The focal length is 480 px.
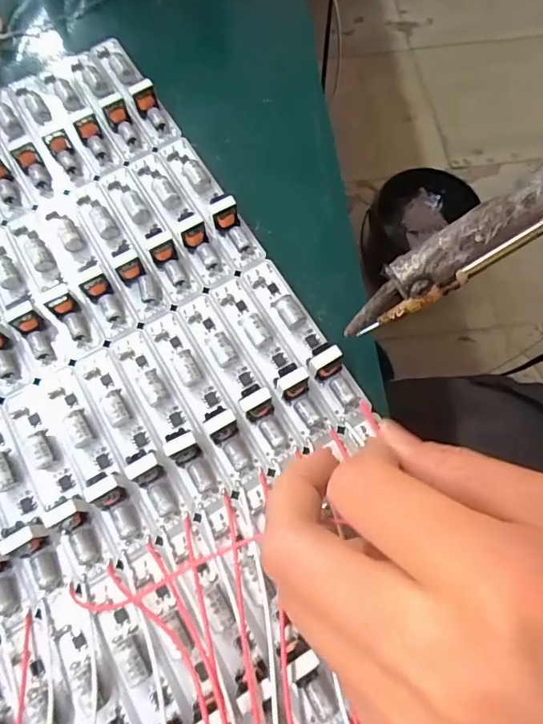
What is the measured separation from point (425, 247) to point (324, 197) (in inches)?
3.27

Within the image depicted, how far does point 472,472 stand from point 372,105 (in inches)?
49.62

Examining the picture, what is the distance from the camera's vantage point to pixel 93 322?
18.9cm

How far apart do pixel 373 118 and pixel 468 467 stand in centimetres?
121.1

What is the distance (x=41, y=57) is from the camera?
0.795 feet

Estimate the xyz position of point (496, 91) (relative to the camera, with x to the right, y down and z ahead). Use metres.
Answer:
(0.563, -0.679, 1.219)

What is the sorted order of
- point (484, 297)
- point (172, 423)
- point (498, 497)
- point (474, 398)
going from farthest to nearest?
point (484, 297), point (474, 398), point (172, 423), point (498, 497)

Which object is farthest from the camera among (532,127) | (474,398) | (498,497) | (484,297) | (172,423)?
(532,127)

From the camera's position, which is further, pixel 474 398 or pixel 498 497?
pixel 474 398

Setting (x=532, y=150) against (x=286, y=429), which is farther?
(x=532, y=150)

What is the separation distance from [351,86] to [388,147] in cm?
20.7

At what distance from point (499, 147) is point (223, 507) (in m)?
1.267

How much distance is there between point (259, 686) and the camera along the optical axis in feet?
0.462

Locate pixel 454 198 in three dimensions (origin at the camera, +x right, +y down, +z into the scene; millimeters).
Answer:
(354, -317, 943)

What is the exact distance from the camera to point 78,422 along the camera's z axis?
0.554ft

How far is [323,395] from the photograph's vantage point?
0.182 metres

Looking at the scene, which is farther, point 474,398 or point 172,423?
point 474,398

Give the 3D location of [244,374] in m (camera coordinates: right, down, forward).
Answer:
(-0.011, 0.005, 0.183)

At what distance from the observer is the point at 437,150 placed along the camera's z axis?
45.02 inches

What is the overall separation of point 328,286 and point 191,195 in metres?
0.074

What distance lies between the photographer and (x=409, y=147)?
1.142 m

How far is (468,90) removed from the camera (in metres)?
1.231

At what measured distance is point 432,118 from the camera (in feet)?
3.962
